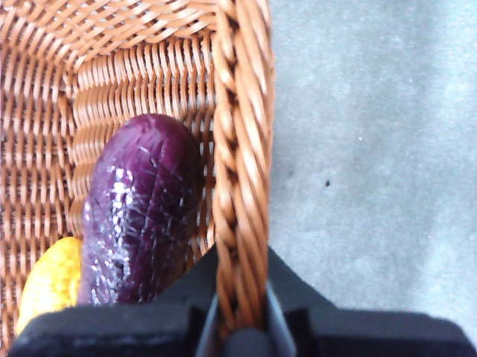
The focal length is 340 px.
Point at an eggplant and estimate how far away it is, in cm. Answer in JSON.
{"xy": [139, 216], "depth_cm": 13.7}
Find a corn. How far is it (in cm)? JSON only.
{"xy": [48, 286], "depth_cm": 18.4}
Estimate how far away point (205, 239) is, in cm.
17.7
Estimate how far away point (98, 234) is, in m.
0.139
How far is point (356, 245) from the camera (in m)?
0.197
